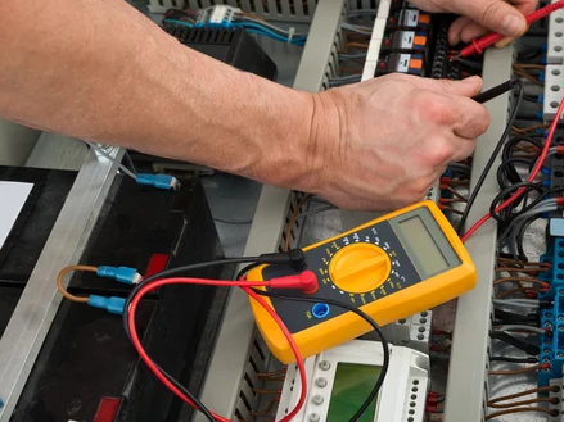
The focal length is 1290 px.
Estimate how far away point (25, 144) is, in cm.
100.6
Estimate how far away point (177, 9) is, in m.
1.073
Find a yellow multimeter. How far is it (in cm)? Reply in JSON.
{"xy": [370, 278], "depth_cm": 83.2}
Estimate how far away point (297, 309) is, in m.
0.821
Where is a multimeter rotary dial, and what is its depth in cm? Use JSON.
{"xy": [360, 267], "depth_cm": 83.5}
